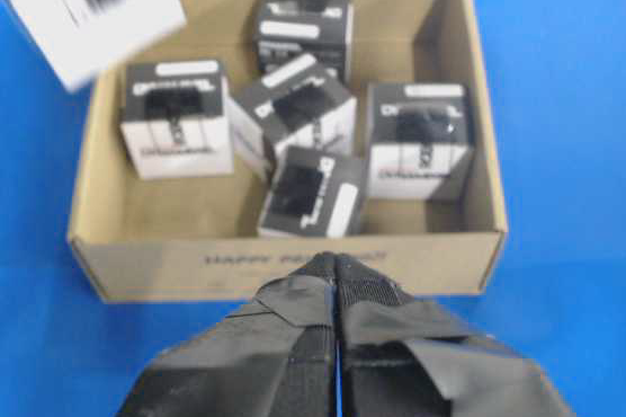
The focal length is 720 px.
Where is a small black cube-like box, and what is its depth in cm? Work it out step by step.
Location: (298, 19)
Edges: (256, 30), (351, 36)
Size in pixels = √((351 − 256)² + (36 − 30)²) = 95 px
Real size ≈ 5.7 cm
Depth = focal length × real size ÷ size in pixels = 720 × 5.7 ÷ 95 = 43.2 cm
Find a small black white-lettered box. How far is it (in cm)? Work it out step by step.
Location: (421, 148)
Edges: (421, 83), (421, 198)
Size in pixels = 198 − 83 = 115 px
Real size ≈ 6.6 cm
Depth = focal length × real size ÷ size in pixels = 720 × 6.6 ÷ 115 = 41.3 cm
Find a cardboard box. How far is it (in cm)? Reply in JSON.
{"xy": [206, 241], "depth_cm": 34.1}
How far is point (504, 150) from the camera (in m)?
0.445
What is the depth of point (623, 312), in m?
0.390
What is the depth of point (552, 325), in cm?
38.4
